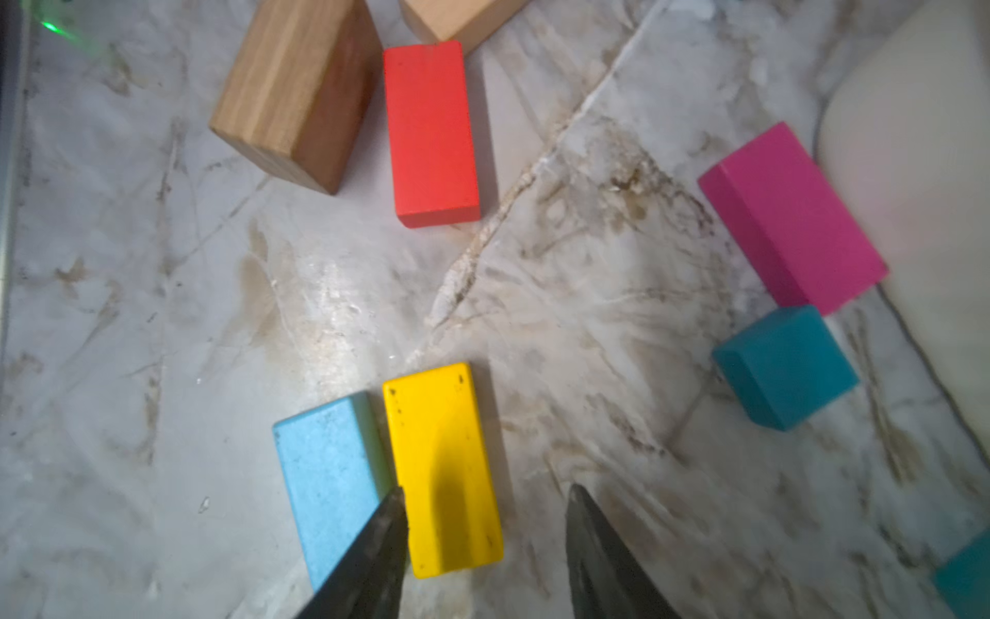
For the pink block at column 806, row 246 to get to the yellow building block at column 431, row 403, it must be dragged across the image to the left.
The vertical direction in the picture that takes the pink block at column 806, row 246 to the yellow building block at column 431, row 403 is down.
